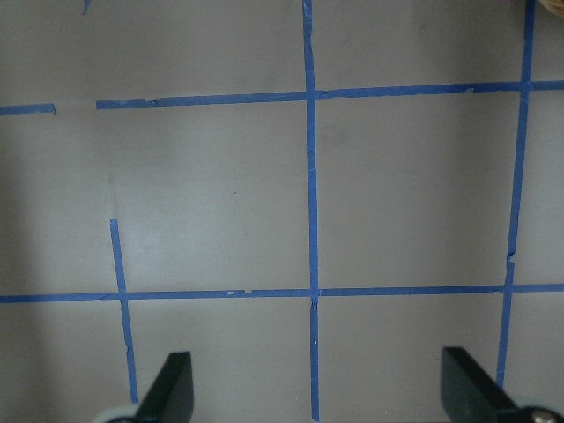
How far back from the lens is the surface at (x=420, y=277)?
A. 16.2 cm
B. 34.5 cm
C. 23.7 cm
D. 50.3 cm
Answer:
D
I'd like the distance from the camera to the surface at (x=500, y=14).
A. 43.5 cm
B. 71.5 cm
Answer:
A
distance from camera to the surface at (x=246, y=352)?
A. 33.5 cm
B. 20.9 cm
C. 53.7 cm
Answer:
C
